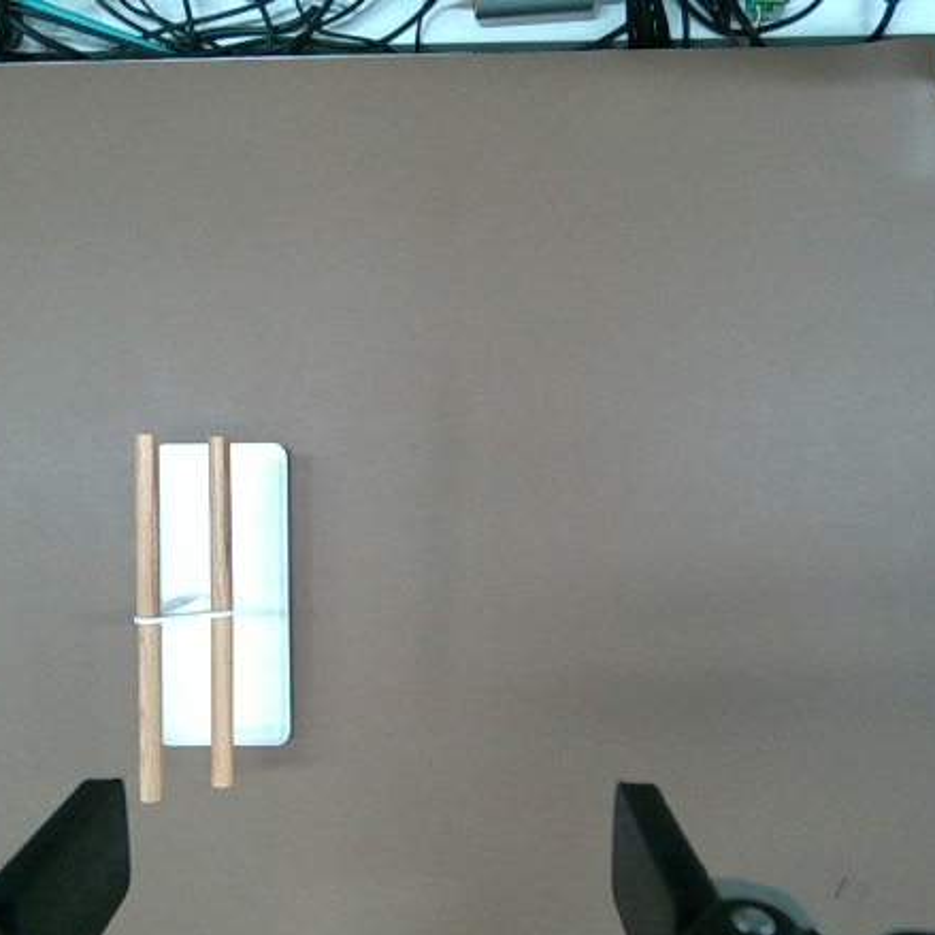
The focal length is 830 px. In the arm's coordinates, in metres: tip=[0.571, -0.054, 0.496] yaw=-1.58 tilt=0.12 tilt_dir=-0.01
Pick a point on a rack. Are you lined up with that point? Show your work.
Rack: pixel (226, 608)
Going straight down, the gripper lands at: (411, 617)
Offset right in the picture ≈ -0.124 m
Offset up in the picture ≈ 0.017 m
Picture right, in the arm's axes = (cos(yaw), sin(yaw)) = (cos(-1.58), sin(-1.58)) = (-0.009, -1.000)
Picture up, in the arm's axes = (-sin(yaw), cos(yaw)) = (1.000, -0.009)
Move = offset right · picture right + offset up · picture up = -0.124 · (-0.009, -1.000) + 0.017 · (1.000, -0.009) = (0.018, 0.124) m
New position = tip + move = (0.571, -0.054) + (0.018, 0.124) = (0.589, 0.070) m
Length of the move = √(0.018² + 0.124²) = 0.125 m
Lined up (within 0.02 m)? 0.125 ≥ 0.02, so no
